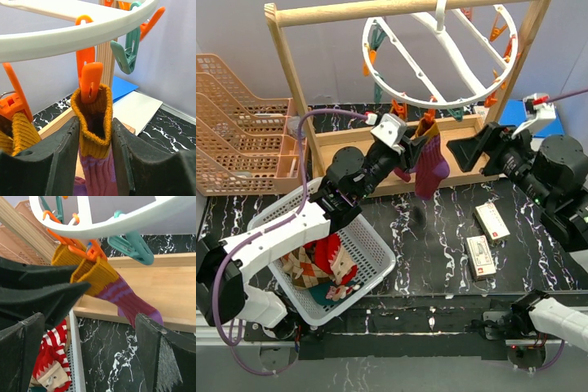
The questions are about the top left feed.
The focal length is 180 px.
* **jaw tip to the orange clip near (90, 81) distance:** 3 cm
